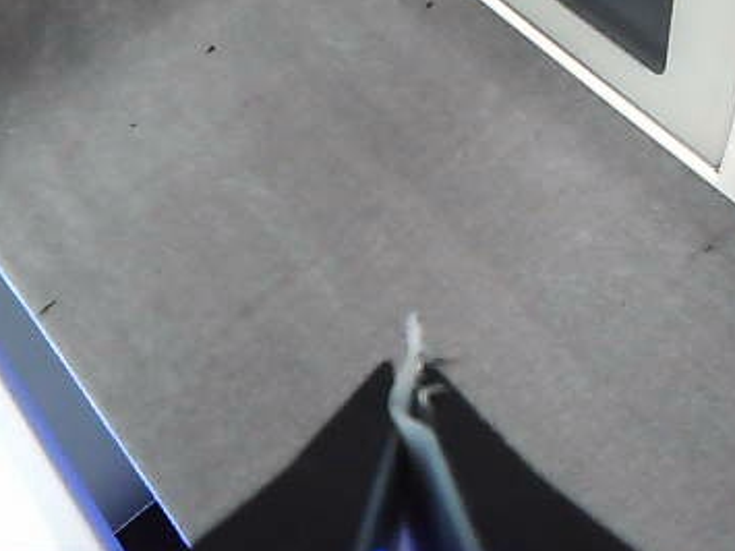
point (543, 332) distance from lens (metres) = 0.414
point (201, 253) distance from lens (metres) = 0.462
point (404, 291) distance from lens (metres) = 0.434
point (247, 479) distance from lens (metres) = 0.420
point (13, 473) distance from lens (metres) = 0.444
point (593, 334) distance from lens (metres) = 0.409
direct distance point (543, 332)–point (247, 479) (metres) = 0.145
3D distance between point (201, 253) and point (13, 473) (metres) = 0.130
